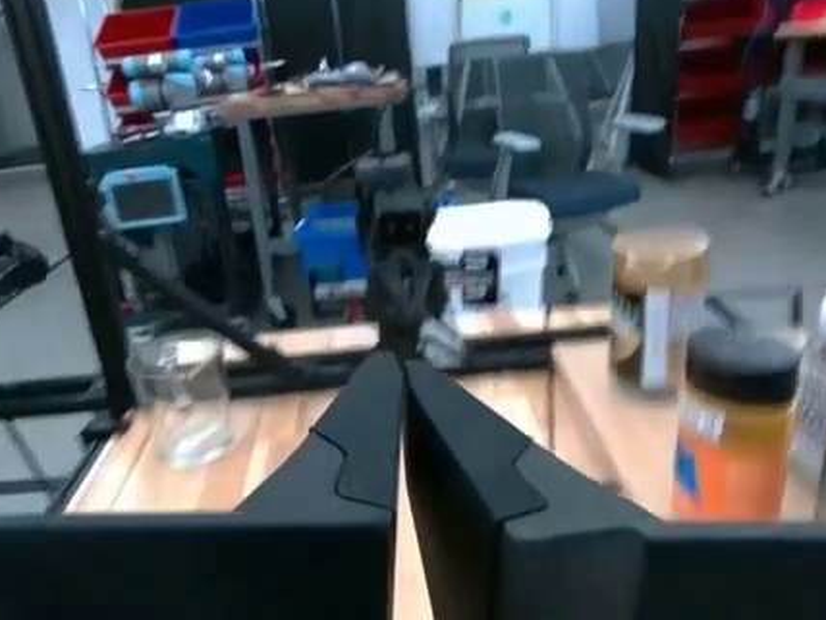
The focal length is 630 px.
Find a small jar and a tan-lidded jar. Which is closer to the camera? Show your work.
Small jar: at (736, 400), depth ≈ 26.9 cm
Tan-lidded jar: at (659, 253), depth ≈ 40.6 cm
Comparison: 26.9 < 40.6
Closer to the camera: small jar
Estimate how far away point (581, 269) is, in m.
3.072
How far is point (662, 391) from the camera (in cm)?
42.7
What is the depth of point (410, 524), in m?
0.562
